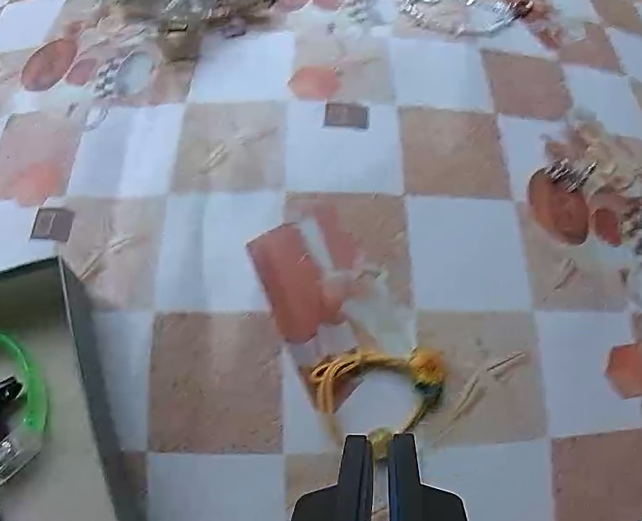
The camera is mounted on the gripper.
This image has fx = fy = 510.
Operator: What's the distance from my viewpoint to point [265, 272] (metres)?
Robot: About 0.247 m.
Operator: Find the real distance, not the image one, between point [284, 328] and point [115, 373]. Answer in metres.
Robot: About 0.084 m.
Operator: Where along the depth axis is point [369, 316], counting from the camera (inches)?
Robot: About 9.5 in.
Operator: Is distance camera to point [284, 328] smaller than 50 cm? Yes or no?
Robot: Yes.
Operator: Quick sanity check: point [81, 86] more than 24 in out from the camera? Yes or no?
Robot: No.
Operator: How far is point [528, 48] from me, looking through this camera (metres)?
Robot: About 0.332 m.
